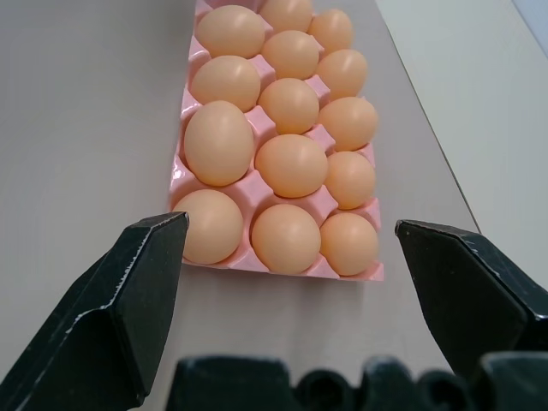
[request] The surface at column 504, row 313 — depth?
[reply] 2.4 inches, roughly.
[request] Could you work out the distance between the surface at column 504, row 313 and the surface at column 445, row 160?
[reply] Estimated: 12.1 inches.
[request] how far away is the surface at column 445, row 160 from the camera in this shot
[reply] Roughly 13.1 inches.
